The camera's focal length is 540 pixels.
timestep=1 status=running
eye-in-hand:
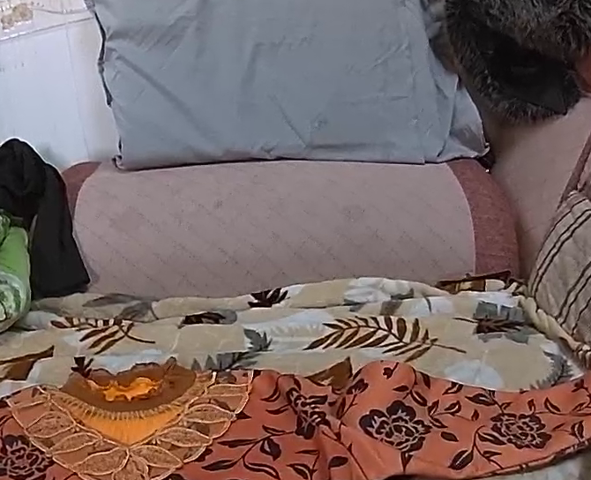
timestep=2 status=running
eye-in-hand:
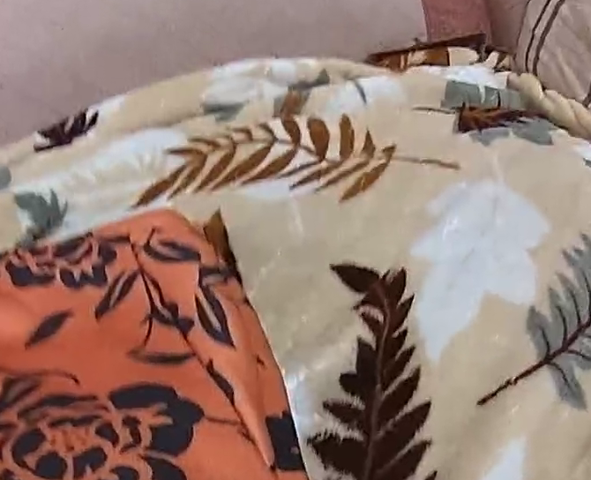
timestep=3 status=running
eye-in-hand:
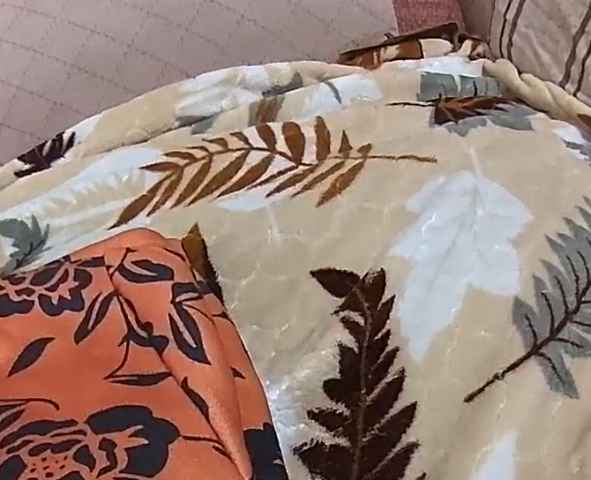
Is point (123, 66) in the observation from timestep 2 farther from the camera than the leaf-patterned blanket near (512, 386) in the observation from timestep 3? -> yes
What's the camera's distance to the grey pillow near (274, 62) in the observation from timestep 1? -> about 90.1 cm
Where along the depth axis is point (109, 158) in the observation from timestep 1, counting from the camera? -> about 104.3 cm
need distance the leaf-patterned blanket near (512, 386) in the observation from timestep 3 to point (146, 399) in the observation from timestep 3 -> about 14.8 cm
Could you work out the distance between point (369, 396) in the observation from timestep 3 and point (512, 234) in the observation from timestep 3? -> about 13.8 cm
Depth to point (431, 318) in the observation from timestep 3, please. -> about 24.3 cm
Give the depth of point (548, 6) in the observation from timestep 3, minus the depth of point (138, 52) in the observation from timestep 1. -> -46.7 cm
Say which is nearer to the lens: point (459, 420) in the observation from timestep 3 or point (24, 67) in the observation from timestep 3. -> point (459, 420) in the observation from timestep 3
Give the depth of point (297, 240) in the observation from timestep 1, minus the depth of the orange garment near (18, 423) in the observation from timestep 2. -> 67.2 cm
